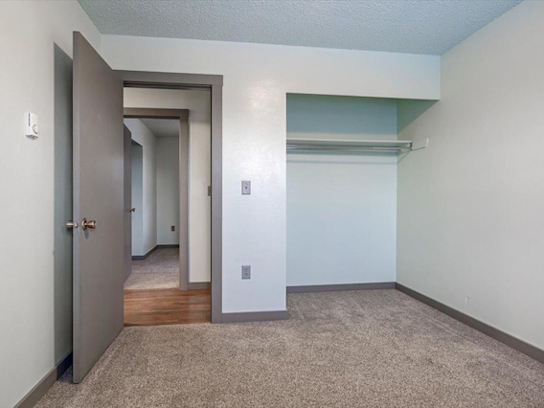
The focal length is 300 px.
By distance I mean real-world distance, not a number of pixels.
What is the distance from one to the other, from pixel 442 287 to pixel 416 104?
5.87ft

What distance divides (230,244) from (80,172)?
122 centimetres

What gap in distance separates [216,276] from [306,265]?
1189mm

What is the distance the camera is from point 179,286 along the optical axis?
342cm

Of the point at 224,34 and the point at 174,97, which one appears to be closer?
the point at 224,34

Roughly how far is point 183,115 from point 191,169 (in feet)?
1.94

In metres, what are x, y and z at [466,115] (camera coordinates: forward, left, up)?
(2.49, -1.57, 0.72)

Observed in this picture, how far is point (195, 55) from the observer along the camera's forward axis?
2403 millimetres

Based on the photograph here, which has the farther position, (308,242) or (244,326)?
(308,242)

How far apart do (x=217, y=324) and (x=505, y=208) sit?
228 centimetres

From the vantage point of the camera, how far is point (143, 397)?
1491 mm

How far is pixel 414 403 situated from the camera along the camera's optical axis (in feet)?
4.87

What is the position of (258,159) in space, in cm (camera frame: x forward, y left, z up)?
(249, 12, 37)

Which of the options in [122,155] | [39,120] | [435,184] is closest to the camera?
[39,120]

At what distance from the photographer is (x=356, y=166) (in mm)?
3372

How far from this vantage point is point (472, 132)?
7.99 ft

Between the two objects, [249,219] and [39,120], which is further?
[249,219]

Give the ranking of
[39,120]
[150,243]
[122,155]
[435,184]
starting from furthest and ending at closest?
[150,243], [435,184], [122,155], [39,120]

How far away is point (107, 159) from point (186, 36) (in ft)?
3.85

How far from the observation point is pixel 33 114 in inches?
55.1

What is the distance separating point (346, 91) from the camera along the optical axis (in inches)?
104

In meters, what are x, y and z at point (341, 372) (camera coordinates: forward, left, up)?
(1.73, -0.39, -0.96)

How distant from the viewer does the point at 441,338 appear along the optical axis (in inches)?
86.4
